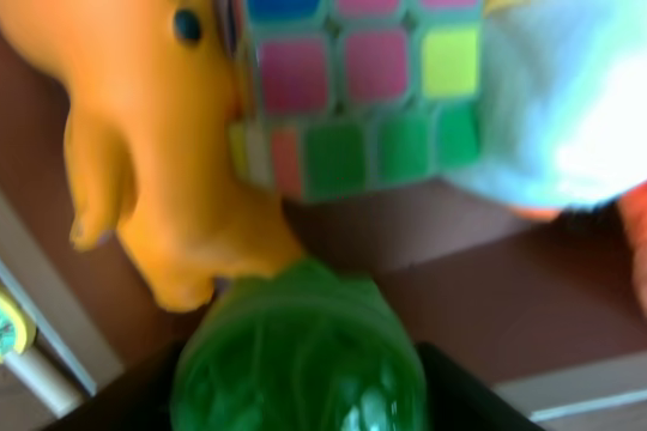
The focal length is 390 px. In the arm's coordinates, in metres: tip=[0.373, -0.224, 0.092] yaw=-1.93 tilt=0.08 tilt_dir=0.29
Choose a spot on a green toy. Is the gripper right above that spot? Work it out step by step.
Green toy: at (295, 348)
Spot straight below the gripper: (311, 210)
Error right in the image ≈ 0.000 m
Error up in the image ≈ 0.017 m, ignoring height (the point only appears below the landing spot because of the viewpoint)
Image right, in the arm's axes = (cos(yaw), sin(yaw)) = (cos(-1.93), sin(-1.93)) = (-0.352, -0.936)
Image up, in the arm's axes = (-sin(yaw), cos(yaw)) = (0.936, -0.352)
Move = error right * image right + error up * image up = 0.000 * (-0.352, -0.936) + 0.017 * (0.936, -0.352) = (0.016, -0.006) m
New position = tip + move = (0.373, -0.224) + (0.016, -0.006) = (0.389, -0.230) m
Length of the move = sqrt(0.016^2 + (-0.006)^2) = 0.017 m
Lined up (within 0.02 m)? 0.017 < 0.02, so yes
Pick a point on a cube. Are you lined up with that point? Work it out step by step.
Cube: at (361, 96)
Spot straight below the gripper: (311, 210)
Error right in the image ≈ 0.012 m
Error up in the image ≈ 0.060 m
Image right, in the arm's axes = (cos(yaw), sin(yaw)) = (cos(-1.93), sin(-1.93)) = (-0.352, -0.936)
Image up, in the arm's axes = (-sin(yaw), cos(yaw)) = (0.936, -0.352)
Move = error right * image right + error up * image up = 0.012 * (-0.352, -0.936) + 0.060 * (0.936, -0.352) = (0.052, -0.032) m
New position = tip + move = (0.373, -0.224) + (0.052, -0.032) = (0.425, -0.256) m
Length of the move = sqrt(0.052^2 + (-0.032)^2) = 0.061 m
Lined up (within 0.02 m)? 0.061 >= 0.02, so no
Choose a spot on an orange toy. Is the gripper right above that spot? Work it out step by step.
Orange toy: at (158, 157)
Spot straight below the gripper: (311, 210)
Error right in the image ≈ -0.043 m
Error up in the image ≈ 0.040 m
Image right, in the arm's axes = (cos(yaw), sin(yaw)) = (cos(-1.93), sin(-1.93)) = (-0.352, -0.936)
Image up, in the arm's axes = (-sin(yaw), cos(yaw)) = (0.936, -0.352)
Move = error right * image right + error up * image up = -0.043 * (-0.352, -0.936) + 0.040 * (0.936, -0.352) = (0.053, 0.026) m
New position = tip + move = (0.373, -0.224) + (0.053, 0.026) = (0.426, -0.198) m
Length of the move = sqrt(0.053^2 + 0.026^2) = 0.059 m
Lined up (within 0.02 m)? 0.059 >= 0.02, so no
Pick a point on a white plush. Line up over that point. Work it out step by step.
White plush: at (588, 96)
Spot straight below the gripper: (311, 210)
Error right in the image ≈ 0.062 m
Error up in the image ≈ 0.061 m
Image right, in the arm's axes = (cos(yaw), sin(yaw)) = (cos(-1.93), sin(-1.93)) = (-0.352, -0.936)
Image up, in the arm's axes = (-sin(yaw), cos(yaw)) = (0.936, -0.352)
Move = error right * image right + error up * image up = 0.062 * (-0.352, -0.936) + 0.061 * (0.936, -0.352) = (0.035, -0.080) m
New position = tip + move = (0.373, -0.224) + (0.035, -0.080) = (0.408, -0.304) m
Length of the move = sqrt(0.035^2 + (-0.080)^2) = 0.087 m
Lined up before moving (within 0.02 m)? 0.087 >= 0.02, so no
